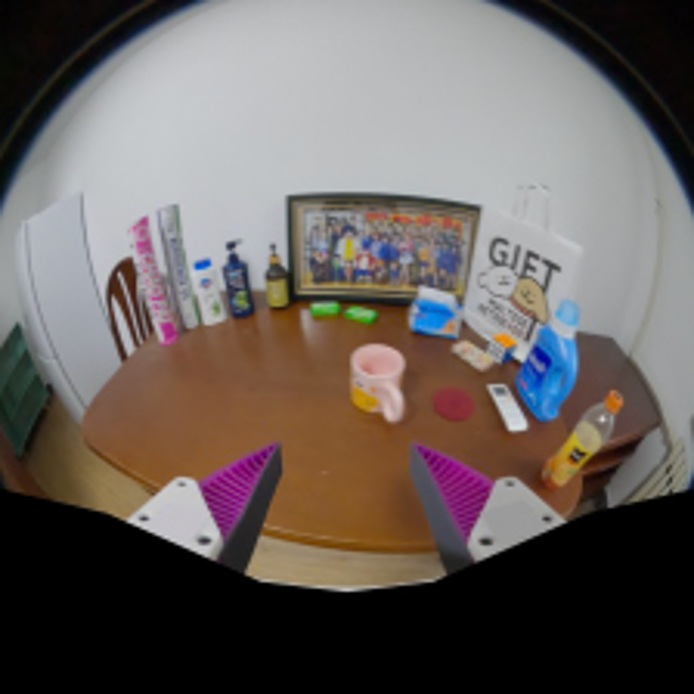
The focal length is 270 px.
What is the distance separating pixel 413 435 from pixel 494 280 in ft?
1.176

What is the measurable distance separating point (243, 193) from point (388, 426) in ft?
2.217

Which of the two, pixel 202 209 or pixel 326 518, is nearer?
pixel 326 518

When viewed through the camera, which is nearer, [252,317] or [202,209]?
[252,317]

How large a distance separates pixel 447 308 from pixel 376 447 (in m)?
0.352

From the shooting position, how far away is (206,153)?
0.536 meters

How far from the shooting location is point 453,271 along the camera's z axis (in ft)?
1.937

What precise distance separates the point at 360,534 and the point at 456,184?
0.723 metres

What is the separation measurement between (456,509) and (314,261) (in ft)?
1.965

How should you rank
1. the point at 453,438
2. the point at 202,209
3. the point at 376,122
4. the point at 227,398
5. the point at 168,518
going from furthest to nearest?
the point at 202,209 > the point at 376,122 > the point at 227,398 > the point at 453,438 > the point at 168,518

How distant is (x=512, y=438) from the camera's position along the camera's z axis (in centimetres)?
30.4

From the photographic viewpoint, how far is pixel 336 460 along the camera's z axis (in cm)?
29.4

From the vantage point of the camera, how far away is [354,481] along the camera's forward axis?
269 millimetres

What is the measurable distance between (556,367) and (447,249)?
372 mm

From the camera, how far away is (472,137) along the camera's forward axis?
0.465m

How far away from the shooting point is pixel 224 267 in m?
0.516

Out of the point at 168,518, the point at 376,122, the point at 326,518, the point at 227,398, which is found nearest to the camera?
the point at 168,518

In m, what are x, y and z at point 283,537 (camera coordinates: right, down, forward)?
(-0.069, 0.203, 0.226)

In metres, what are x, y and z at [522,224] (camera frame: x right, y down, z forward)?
(0.310, -0.216, 0.373)

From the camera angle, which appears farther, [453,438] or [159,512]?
[453,438]

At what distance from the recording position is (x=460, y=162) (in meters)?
0.514

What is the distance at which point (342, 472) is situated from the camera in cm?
27.9

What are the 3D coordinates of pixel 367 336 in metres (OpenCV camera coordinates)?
(0.035, -0.018, 0.519)
